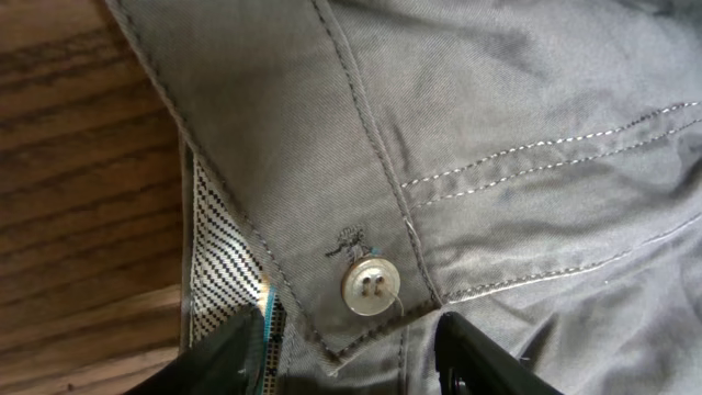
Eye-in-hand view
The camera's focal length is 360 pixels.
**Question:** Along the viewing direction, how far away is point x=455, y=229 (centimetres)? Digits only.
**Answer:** 9.6

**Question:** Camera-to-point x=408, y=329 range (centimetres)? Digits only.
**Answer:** 10.0

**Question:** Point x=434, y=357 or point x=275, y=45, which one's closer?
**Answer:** point x=275, y=45

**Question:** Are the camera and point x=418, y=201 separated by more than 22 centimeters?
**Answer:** Nope.

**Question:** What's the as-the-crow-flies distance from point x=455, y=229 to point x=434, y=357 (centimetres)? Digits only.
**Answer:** 4.1

